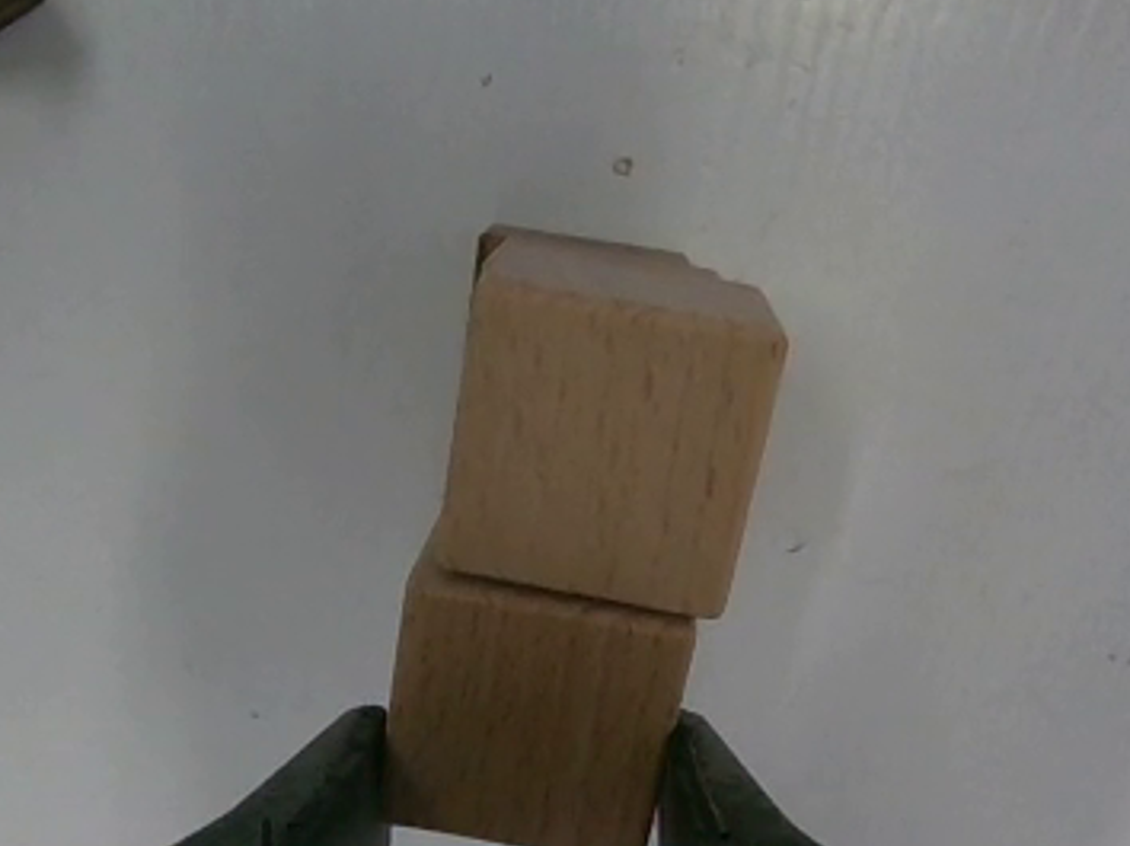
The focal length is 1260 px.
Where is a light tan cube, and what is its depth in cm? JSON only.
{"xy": [531, 726], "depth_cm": 13.3}
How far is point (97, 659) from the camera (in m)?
0.22
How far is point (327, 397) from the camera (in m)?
0.20
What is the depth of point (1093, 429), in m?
0.19
